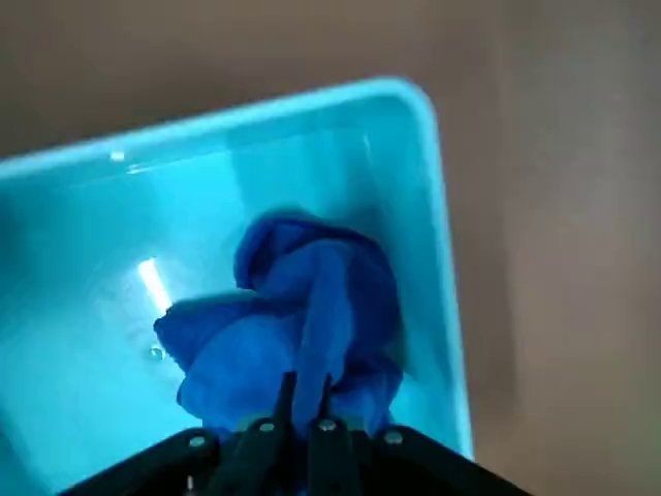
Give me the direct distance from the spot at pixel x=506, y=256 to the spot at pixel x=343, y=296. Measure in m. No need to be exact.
0.12 m
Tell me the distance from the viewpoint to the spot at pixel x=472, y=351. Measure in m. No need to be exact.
0.26 m
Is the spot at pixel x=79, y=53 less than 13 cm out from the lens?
Nope
